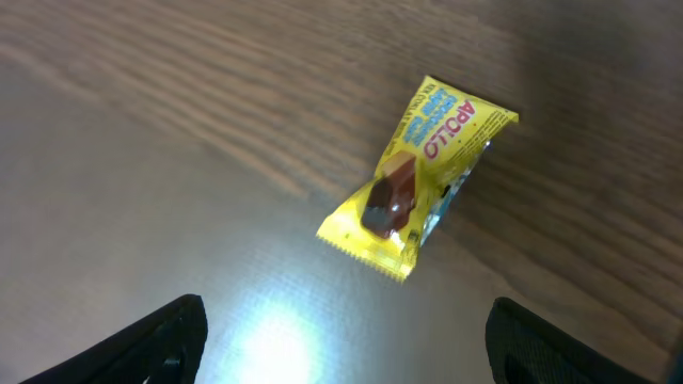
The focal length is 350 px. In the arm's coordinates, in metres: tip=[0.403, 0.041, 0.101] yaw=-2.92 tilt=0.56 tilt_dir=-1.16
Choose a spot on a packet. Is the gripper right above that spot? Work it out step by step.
Packet: pixel (378, 227)
Spot straight below the gripper: (363, 266)
Error right in the picture ≈ 0.009 m
Error up in the picture ≈ 0.024 m
Picture right, in the arm's axes = (cos(yaw), sin(yaw)) = (cos(-2.92), sin(-2.92)) = (-0.976, -0.220)
Picture up, in the arm's axes = (-sin(yaw), cos(yaw)) = (0.220, -0.976)
Move = error right · picture right + error up · picture up = 0.009 · (-0.976, -0.220) + 0.024 · (0.220, -0.976) = (-0.004, -0.025) m
Goal = tip + move = (0.403, 0.041) + (-0.004, -0.025) = (0.399, 0.016) m
Length of the move = √((-0.004)² + (-0.025)²) = 0.025 m
Lined up (within 0.02 m)? 0.025 ≥ 0.02, so no
